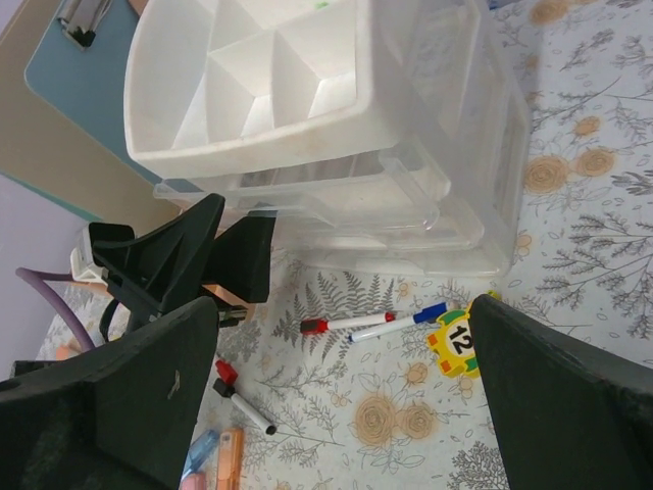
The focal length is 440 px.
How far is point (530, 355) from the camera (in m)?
0.101
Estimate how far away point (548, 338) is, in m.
0.100
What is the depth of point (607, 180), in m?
0.360
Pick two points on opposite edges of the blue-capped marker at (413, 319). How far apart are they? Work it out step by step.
Actual size ~ 10.5 cm
Opposite edges: (350, 340), (453, 306)
Apparent size = sqrt((453 - 350)**2 + (340 - 306)**2) = 108 px
